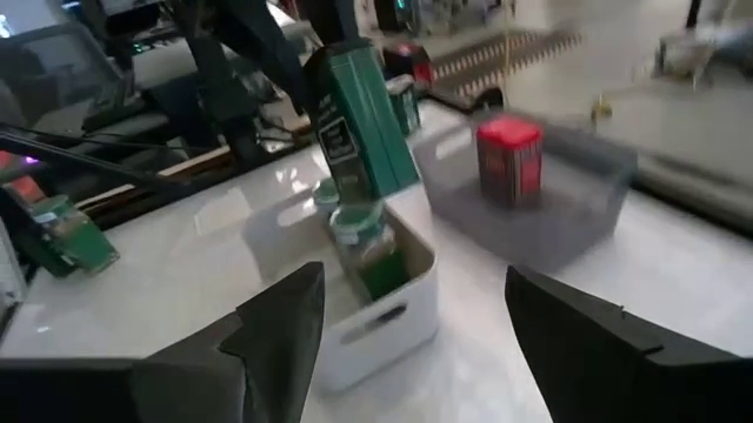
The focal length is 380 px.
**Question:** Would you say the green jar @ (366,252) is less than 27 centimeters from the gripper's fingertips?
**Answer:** Yes.

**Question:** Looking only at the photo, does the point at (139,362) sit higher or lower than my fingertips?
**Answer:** In the photo, the point at (139,362) appears lower than the fingertips.

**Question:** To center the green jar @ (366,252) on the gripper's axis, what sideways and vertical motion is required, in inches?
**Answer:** To line the gripper up with the green jar @ (366,252) in its own frame, it should move 0.8 inches left and 3.4 inches down.

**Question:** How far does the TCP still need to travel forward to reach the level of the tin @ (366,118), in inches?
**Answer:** 4.1 inches from the fingertips.

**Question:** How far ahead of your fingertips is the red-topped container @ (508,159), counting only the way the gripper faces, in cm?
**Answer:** 30.8 centimeters along the approach axis.

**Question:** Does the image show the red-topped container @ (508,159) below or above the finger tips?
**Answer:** The red-topped container @ (508,159) appears above the finger tips in the image.

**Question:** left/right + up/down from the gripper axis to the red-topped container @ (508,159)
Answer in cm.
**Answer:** Move the gripper 13.0 centimeters right and 3.3 centimeters down.

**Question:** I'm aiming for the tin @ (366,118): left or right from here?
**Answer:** Left, no doubt.

